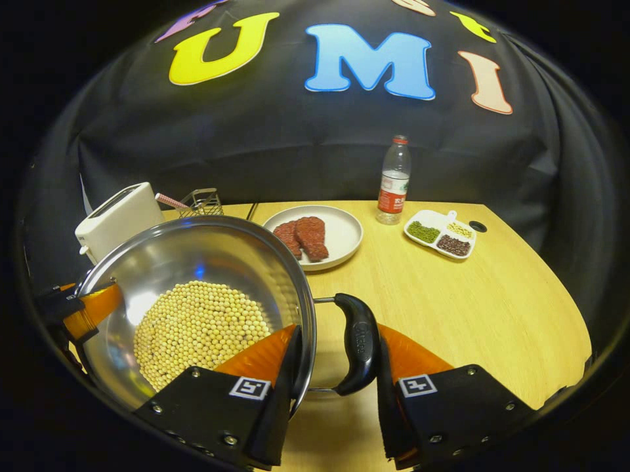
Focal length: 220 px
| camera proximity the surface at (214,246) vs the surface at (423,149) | the surface at (214,246) |
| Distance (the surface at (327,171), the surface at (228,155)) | 283 millimetres |
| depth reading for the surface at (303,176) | 546 millimetres |
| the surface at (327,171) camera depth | 537 millimetres |
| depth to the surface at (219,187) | 560 millimetres |
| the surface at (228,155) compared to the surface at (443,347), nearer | the surface at (443,347) |
